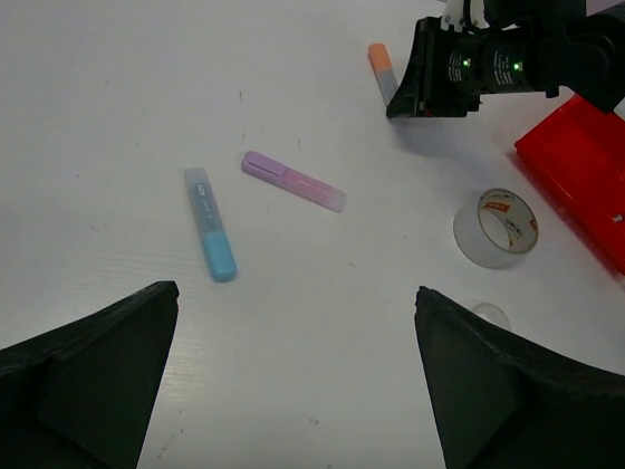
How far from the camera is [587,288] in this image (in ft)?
1.805

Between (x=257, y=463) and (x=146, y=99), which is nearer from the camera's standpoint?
(x=257, y=463)

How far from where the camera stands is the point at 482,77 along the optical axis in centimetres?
41.3

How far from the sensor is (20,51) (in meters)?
0.446

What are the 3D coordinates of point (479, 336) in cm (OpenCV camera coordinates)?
(3.7, 2.2, 9.6)

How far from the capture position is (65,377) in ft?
0.270

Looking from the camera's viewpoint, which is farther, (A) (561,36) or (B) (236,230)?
(B) (236,230)

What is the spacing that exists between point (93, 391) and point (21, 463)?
0.90 inches

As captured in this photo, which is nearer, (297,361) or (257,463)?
(257,463)

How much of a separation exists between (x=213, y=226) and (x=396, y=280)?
0.661 feet

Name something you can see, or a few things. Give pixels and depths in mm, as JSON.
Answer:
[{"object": "blue tube", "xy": [211, 239], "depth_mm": 413}]

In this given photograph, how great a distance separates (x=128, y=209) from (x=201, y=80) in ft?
0.582

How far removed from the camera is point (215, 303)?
40.7 cm

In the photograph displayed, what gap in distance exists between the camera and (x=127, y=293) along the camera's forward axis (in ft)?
1.271

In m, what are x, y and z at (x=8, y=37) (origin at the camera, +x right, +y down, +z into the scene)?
(-0.312, -0.202, 0.449)

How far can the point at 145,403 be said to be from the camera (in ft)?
0.399

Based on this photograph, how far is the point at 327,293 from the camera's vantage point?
44.4 cm

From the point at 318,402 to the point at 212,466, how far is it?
0.105 metres
